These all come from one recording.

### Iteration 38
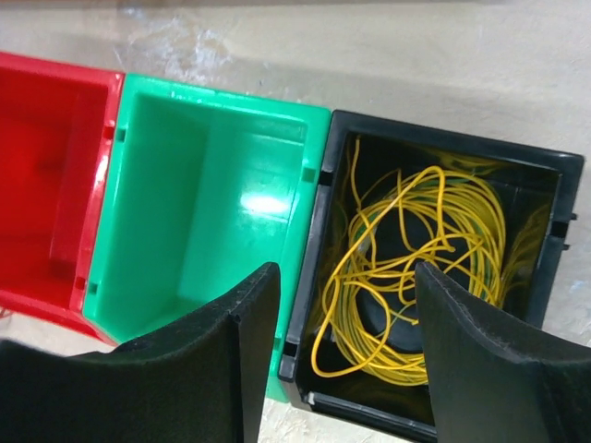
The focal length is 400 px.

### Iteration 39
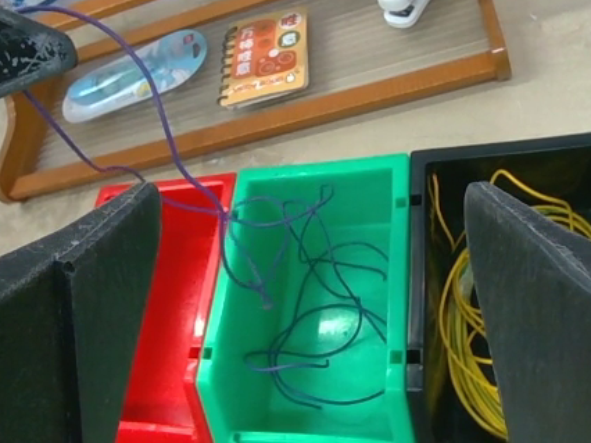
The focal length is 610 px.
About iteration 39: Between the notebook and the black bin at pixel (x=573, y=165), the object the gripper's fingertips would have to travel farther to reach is the notebook.
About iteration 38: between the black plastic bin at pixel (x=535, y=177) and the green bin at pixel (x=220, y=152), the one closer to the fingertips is the black plastic bin.
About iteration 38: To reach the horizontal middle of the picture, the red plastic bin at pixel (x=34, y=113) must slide right.
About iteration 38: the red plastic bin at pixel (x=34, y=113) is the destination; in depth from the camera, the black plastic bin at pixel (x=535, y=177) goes farther
